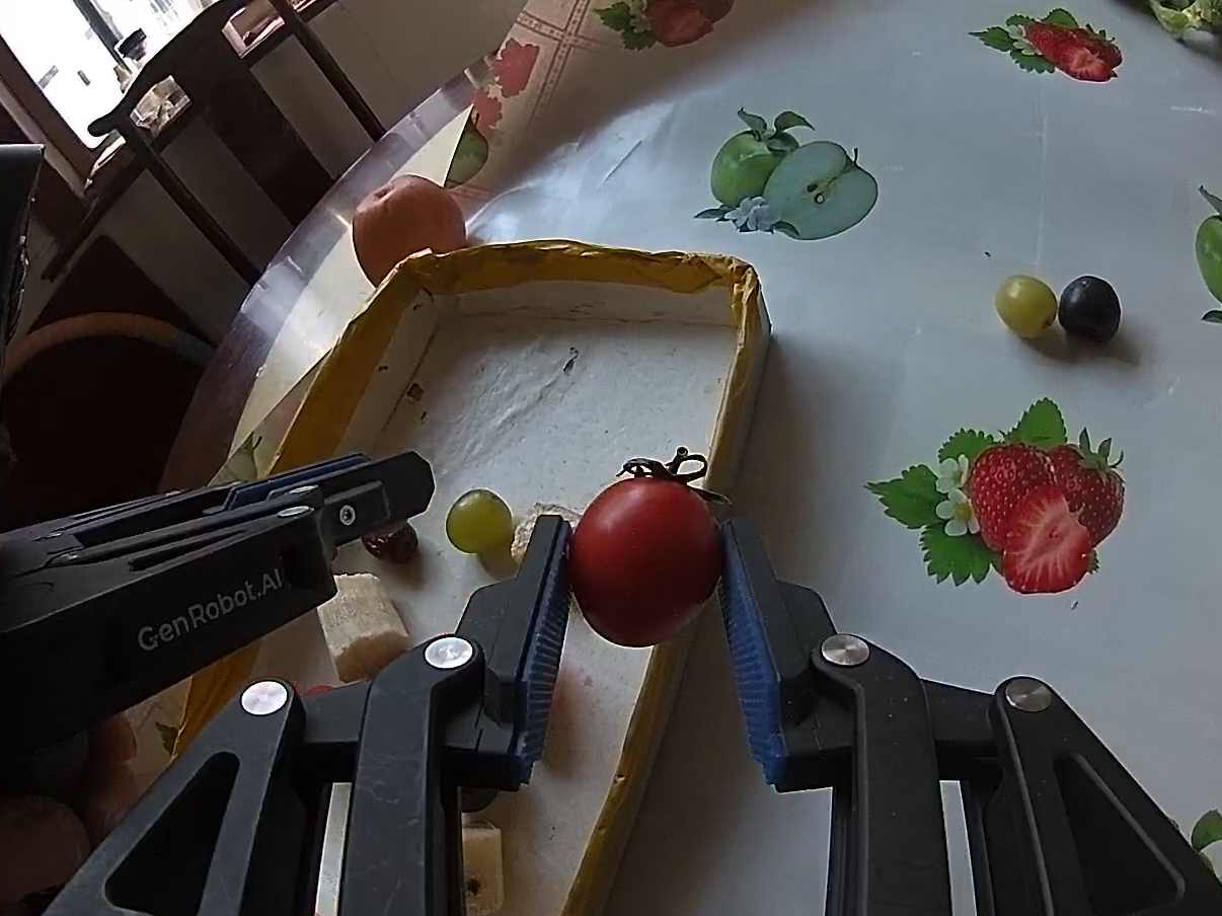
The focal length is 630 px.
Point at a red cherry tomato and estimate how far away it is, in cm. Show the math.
Pixel: (645, 565)
Endpoints: (571, 546), (722, 548)
Apparent size = √((722 - 571)² + (548 - 546)²) = 151 px
Actual size ≈ 2.8 cm
Distance from the camera = focal length × actual size / apparent size = 630 × 2.8 / 151 = 11.7 cm
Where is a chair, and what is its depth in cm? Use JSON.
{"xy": [219, 82], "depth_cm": 83.3}
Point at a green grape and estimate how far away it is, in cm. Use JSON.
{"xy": [477, 522], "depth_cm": 23.2}
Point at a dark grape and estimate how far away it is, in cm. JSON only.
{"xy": [1089, 308], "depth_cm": 19.6}
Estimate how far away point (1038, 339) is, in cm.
21.6
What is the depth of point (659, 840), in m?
0.158
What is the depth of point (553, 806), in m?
0.172
